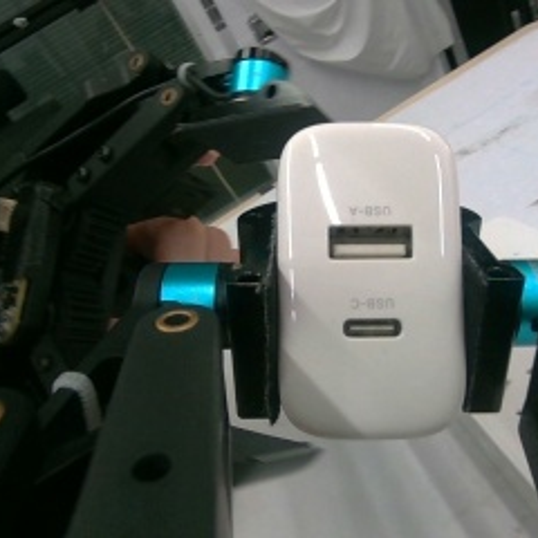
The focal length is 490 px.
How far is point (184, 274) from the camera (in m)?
0.091
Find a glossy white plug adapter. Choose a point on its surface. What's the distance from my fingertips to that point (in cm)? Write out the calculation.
Where the fingertips would meet: at (354, 296), depth ≈ 11.2 cm
Glossy white plug adapter: at (366, 187), depth ≈ 9.1 cm
Forward = object depth - fingertip depth = 9.1 - 11.2 = -2.1 cm
Right of the fingertips ≈ 0.1 cm
Down from the fingertips ≈ -2.2 cm
Straight-line distance = √(forward² + right² + down²) = √((-2.1)² + 0.1² + (-2.2)²) = 3.0 cm
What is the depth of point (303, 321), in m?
0.091
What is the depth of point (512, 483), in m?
0.167
